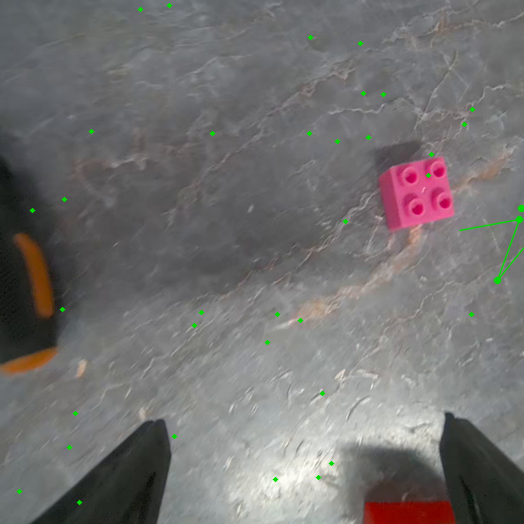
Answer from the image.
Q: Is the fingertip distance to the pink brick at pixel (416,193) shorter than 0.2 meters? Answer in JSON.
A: {"value": true}
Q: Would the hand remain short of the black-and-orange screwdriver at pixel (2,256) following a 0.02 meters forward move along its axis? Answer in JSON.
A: {"value": true}
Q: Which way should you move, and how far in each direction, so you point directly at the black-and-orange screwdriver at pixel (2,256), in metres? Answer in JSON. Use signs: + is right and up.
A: {"right_m": -0.105, "up_m": 0.041}
